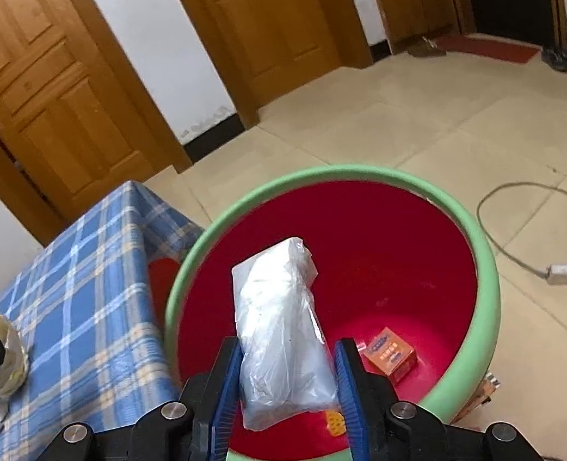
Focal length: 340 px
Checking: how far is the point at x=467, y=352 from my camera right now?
0.13 m

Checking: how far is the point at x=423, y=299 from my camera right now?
0.33 m

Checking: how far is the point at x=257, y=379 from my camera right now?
0.10 m

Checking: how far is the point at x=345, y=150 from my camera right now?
1.34 m

